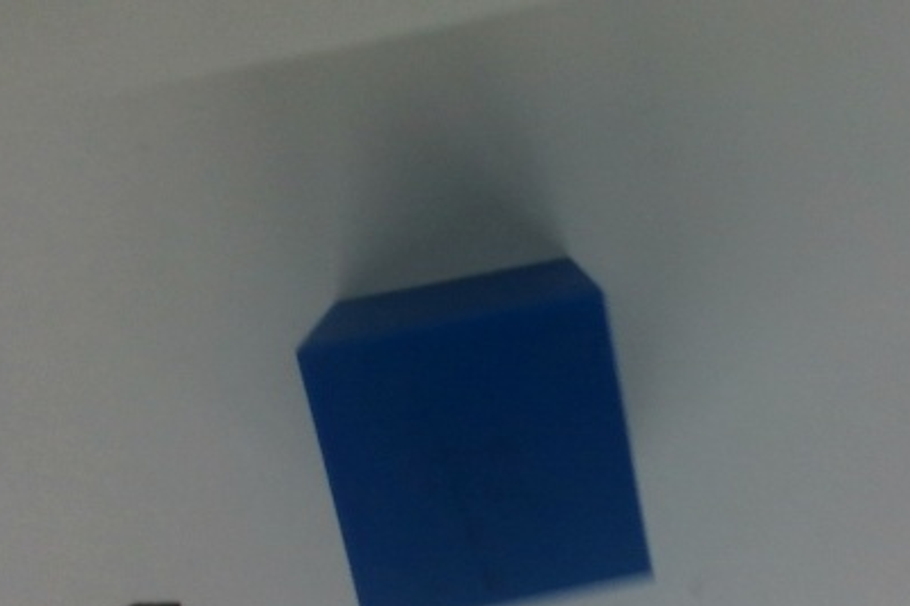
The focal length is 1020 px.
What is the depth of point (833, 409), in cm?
22.8
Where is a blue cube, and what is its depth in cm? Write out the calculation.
Pixel: (457, 371)
Opposite edges: (327, 473), (622, 411)
Size in the image = √((622 - 327)² + (473 - 411)²) = 301 px
Physical size ≈ 5.0 cm
Distance from the camera = focal length × physical size / size in the image = 1020 × 5.0 / 301 = 16.9 cm
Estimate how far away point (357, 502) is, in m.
0.17
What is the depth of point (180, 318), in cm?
21.2
